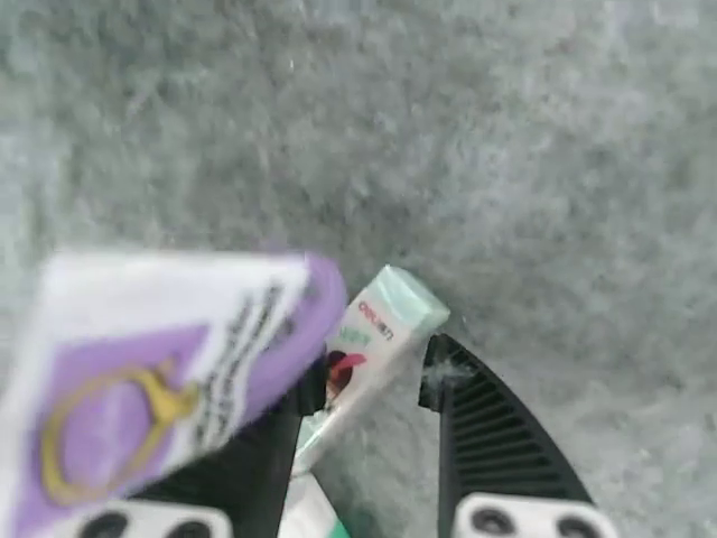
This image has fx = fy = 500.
**Question:** If you stretched a string from point (x=151, y=515) straight to point (x=495, y=226), how long would it be? Round it.
**Answer:** Around 9cm.

**Question:** Out of point (x=474, y=409) and point (x=495, y=226), which is closer in?
**Answer:** Point (x=474, y=409).

**Question:** What's the distance from my viewpoint to point (x=151, y=515)? Round it.
**Answer:** Around 7cm.

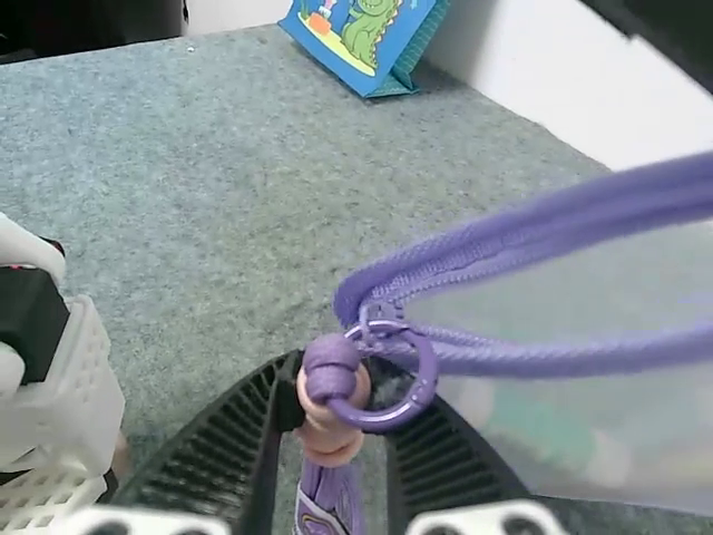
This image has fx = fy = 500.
**Question:** If you stretched a string from point (x=120, y=285) straight to point (x=475, y=211), how long would it be? Round it.
**Answer:** Around 29cm.

**Question:** Out of point (x=475, y=211) and point (x=474, y=466), which is closer in?
**Answer:** Point (x=474, y=466).

**Question:** What's the distance from my viewpoint to point (x=281, y=392)? Round it.
**Answer:** Around 11cm.

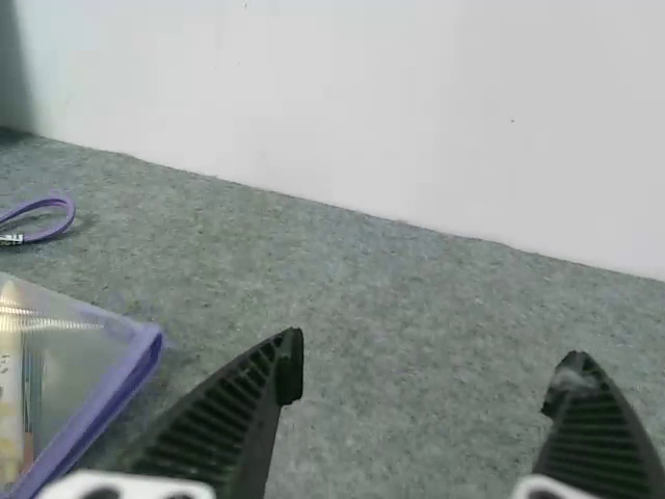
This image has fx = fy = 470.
**Question:** If you stretched a string from point (x=195, y=257) straight to point (x=120, y=361), how long would it be? Round it.
**Answer:** Around 14cm.

**Question:** Out of point (x=209, y=171) and point (x=195, y=257), which is closer in?
**Answer:** Point (x=195, y=257).

**Question:** What's the distance from my viewpoint to point (x=168, y=142)? Round it.
**Answer:** Around 51cm.

